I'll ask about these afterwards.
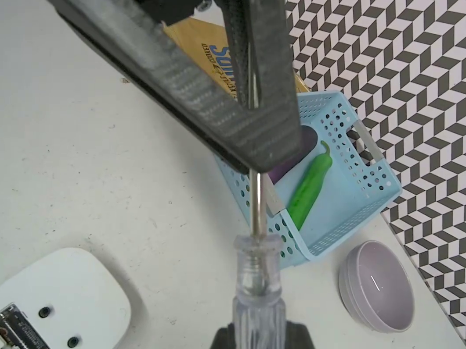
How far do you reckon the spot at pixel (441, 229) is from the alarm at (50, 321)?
59.4 centimeters.
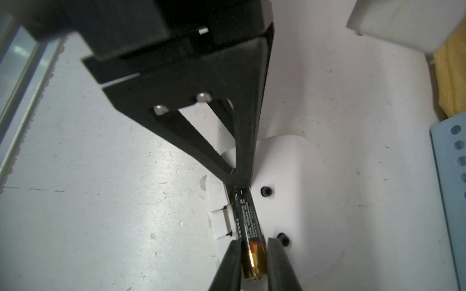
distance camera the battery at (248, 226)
10.0 centimeters.
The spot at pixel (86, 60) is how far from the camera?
5.4 centimeters.
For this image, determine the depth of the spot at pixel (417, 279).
14.3 centimeters.
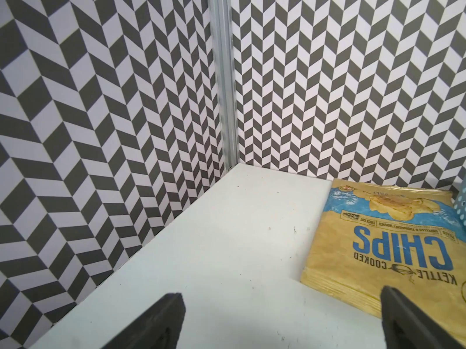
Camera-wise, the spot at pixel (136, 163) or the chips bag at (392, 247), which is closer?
The chips bag at (392, 247).
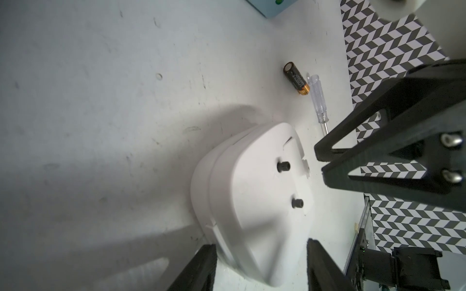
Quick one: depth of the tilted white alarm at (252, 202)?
9.3 centimeters.
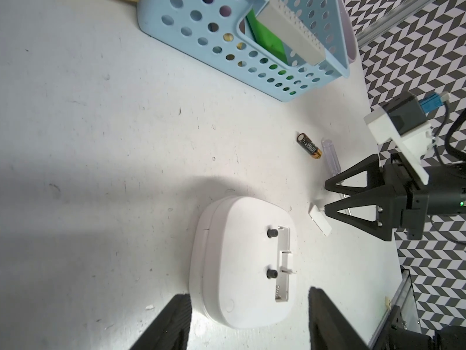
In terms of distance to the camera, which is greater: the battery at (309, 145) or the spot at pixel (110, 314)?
The battery at (309, 145).
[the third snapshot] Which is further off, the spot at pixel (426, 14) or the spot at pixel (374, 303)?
The spot at pixel (426, 14).
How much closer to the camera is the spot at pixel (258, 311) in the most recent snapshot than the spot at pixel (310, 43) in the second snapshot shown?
5.9 centimeters.
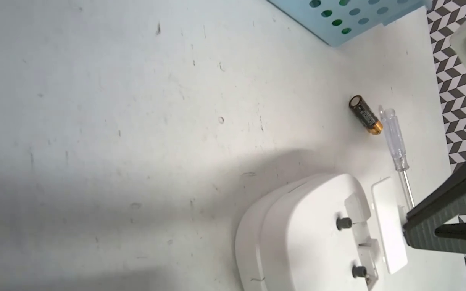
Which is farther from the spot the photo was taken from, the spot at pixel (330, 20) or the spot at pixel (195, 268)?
The spot at pixel (330, 20).
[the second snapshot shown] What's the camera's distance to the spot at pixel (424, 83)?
20.4 centimeters.
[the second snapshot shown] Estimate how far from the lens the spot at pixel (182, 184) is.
14.6 centimeters.
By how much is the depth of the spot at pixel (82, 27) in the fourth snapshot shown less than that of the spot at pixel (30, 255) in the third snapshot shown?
18.5 centimeters.
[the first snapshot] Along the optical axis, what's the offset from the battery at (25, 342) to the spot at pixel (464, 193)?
28.1 centimeters.
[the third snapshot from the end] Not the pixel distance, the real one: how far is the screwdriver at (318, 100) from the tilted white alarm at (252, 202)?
25.3 centimeters.
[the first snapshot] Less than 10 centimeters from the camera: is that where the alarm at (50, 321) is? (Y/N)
N.
